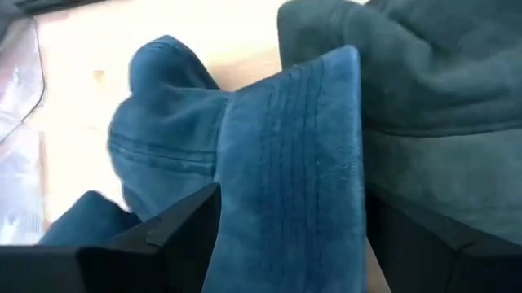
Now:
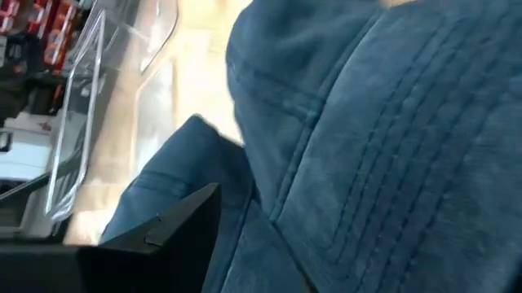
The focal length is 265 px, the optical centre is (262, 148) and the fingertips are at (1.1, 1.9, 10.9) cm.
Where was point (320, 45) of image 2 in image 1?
[198, 117]
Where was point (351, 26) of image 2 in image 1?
[217, 102]
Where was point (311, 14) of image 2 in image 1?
[182, 98]
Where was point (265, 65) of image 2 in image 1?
[157, 138]
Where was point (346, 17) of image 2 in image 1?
[210, 98]
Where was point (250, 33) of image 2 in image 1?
[135, 118]
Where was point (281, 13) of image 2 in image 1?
[158, 100]
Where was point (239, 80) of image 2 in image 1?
[132, 158]
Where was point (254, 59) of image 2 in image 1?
[145, 136]
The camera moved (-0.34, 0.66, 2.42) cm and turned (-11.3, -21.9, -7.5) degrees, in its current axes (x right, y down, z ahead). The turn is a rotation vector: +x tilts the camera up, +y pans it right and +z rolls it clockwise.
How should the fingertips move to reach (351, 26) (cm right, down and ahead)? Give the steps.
Same point in image 1: (217, 102)
Lens distortion: small
Without the rotation = (217, 102) rotated by (11.3, 21.9, 7.5) degrees = (331, 45)
Parallax in x = 331 - 351 = -20 px
Pixels from centre = 331 - 262 = 69 px
Depth = (focal length * move right - pixels from centre * move ahead) / parallax = (265 * (-0.34) - 69 * 2.42) / (-20) = (-90.1 - 166.98) / (-20) = -257.08 / (-20) = 12.9 cm
Right of the camera = (x - centre x) * depth / focal length = (351 - 262) * 12.9 / 265 = 4.3 cm
Down from the camera = (y - centre y) * depth / focal length = (26 - 148) * 12.9 / 265 = -5.9 cm
From the fingertips = (right, down, depth) - fingertips = (4.3, -5.9, 12.9) - (1.1, 1.9, 10.9) = (3.2, -7.8, 2.0) cm
Between the fingers? no
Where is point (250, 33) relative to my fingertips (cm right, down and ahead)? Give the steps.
Same point in image 1: (135, 118)
Lens distortion: small
Without the rotation = (135, 118) rotated by (11.3, 21.9, 7.5) degrees = (250, 59)
Parallax in y = 59 - 33 = 26 px
Pixels from centre = 59 - 148 = -89 px
Depth = (focal length * move down - pixels from centre * move ahead) / parallax = (265 * 0.66 - (-89) * 2.42) / 26 = (174.9 - (-215.38)) / 26 = 390.28 / 26 = 15.0 cm
Right of the camera = (x - centre x) * depth / focal length = (250 - 262) * 15.0 / 265 = -0.7 cm
Down from the camera = (y - centre y) * depth / focal length = (33 - 148) * 15.0 / 265 = -6.5 cm
From the fingertips = (right, down, depth) - fingertips = (-0.7, -6.5, 15.0) - (1.1, 1.9, 10.9) = (-1.8, -8.4, 4.1) cm
Between the fingers? no
